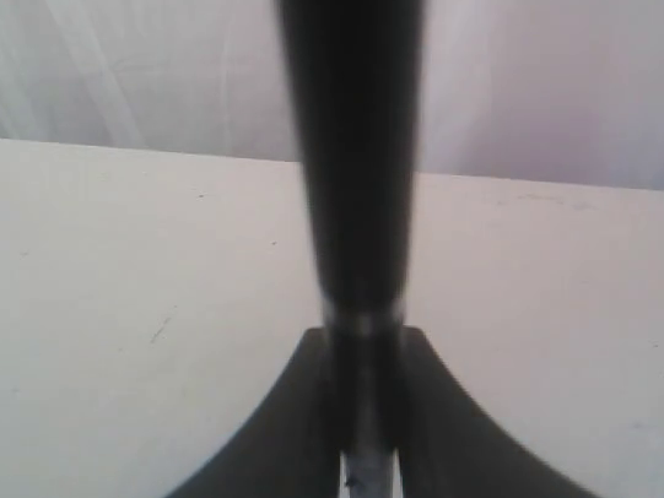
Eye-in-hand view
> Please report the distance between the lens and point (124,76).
0.843 m
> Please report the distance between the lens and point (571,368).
0.451 m
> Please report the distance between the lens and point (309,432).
0.085 m
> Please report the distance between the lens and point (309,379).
0.098 m
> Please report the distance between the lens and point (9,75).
0.933 m
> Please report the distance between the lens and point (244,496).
0.069 m
